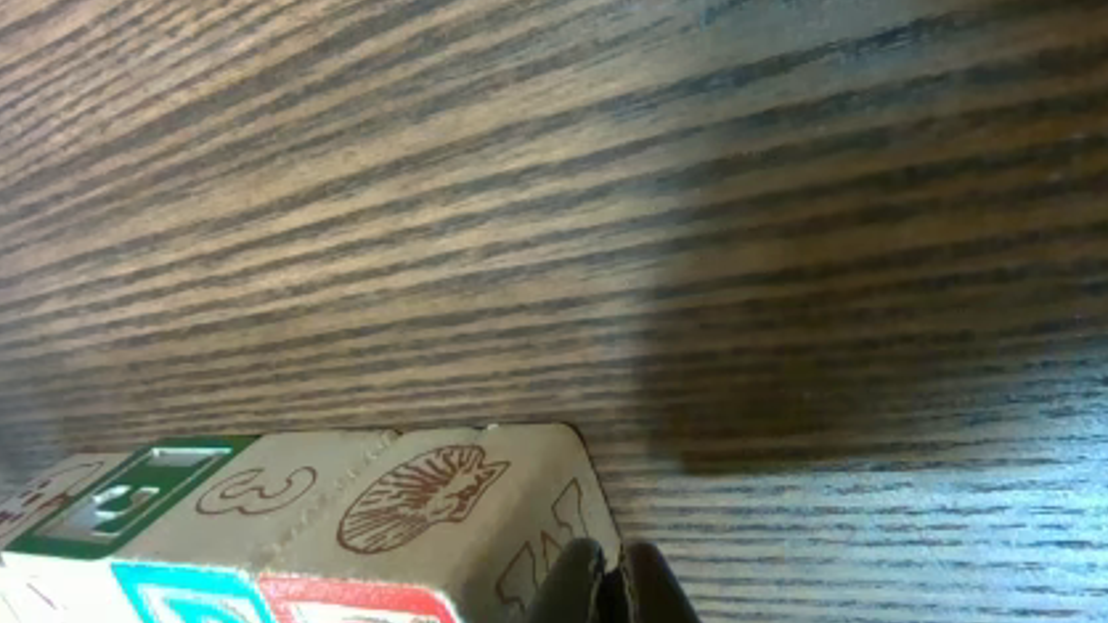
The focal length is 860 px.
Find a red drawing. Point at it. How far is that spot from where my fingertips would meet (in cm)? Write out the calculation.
Where the fingertips would meet: at (605, 588), depth ≈ 9.5 cm
Red drawing: at (430, 491), depth ≈ 10.4 cm
Ahead = object depth − fingertip depth = 10.4 − 9.5 = 0.9 cm
Right of the fingertips ≈ -2.1 cm
Down from the fingertips ≈ -0.8 cm
Total distance = √(ahead² + right² + down²) = √(0.9² + (-2.1)² + (-0.8)²) = 2.4 cm
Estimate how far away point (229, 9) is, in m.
0.104
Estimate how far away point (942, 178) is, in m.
0.078
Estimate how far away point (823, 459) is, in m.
0.096
